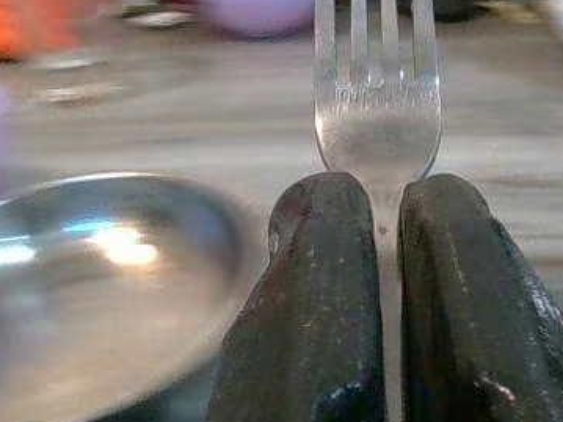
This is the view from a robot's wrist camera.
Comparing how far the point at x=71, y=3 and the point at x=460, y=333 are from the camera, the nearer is the point at x=460, y=333.
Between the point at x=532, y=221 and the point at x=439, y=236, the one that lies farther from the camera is the point at x=532, y=221.
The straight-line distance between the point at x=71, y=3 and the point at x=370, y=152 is 0.397 m.
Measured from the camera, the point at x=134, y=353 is 0.244 m away.
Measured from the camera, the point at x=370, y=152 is 0.121 m away.
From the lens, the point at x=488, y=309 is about 0.063 m away.
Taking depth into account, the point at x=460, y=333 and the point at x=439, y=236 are 0.016 m apart.
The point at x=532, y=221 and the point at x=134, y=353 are 0.185 m apart.
